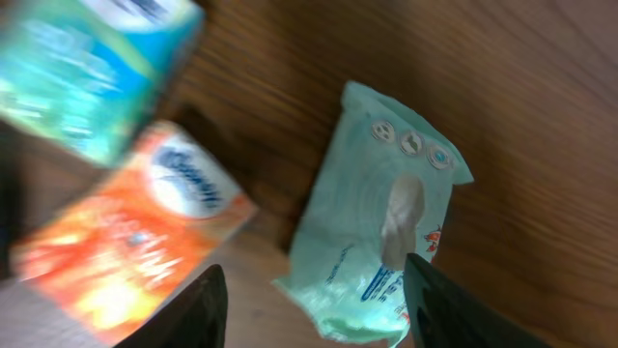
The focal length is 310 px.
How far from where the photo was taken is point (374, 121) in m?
0.151

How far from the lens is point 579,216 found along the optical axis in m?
0.232

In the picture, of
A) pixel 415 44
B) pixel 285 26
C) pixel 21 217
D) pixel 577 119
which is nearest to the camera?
pixel 21 217

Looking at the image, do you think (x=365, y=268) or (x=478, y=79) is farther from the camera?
(x=478, y=79)

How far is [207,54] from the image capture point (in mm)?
154

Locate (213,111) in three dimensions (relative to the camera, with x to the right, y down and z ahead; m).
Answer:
(-0.046, -0.030, 0.155)

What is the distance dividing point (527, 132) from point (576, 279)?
11.7cm

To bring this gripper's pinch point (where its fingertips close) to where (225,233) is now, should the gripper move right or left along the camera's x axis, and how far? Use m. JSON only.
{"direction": "left", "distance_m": 0.034}

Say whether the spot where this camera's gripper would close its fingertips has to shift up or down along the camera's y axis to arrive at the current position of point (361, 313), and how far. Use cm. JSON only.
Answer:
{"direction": "down", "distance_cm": 2.6}

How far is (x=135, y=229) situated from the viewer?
0.115m

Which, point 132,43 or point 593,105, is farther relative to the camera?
point 593,105

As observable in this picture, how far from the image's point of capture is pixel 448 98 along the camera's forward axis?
19.7cm

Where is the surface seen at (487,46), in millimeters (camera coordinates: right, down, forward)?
(121, -84, 207)

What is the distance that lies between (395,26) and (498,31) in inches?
3.20

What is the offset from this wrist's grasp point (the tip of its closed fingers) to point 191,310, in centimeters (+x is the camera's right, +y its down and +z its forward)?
(-2.5, -0.4, -2.6)

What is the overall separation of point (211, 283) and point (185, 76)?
0.107 metres

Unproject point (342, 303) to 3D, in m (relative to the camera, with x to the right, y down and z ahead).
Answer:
(0.015, 0.056, 0.133)

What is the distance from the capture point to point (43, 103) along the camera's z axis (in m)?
0.107

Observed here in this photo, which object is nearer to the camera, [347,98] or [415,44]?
[347,98]

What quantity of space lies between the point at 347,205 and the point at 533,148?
0.531ft

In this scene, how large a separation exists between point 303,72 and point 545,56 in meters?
0.184

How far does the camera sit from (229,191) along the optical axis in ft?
0.433

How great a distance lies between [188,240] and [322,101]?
99 millimetres

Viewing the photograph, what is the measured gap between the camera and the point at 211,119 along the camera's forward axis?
0.154m

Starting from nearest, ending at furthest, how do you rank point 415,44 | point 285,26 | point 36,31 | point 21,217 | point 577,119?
point 36,31 < point 21,217 < point 285,26 < point 415,44 < point 577,119

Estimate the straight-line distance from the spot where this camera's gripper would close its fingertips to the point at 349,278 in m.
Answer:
0.044

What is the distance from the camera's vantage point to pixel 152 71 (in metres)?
0.122
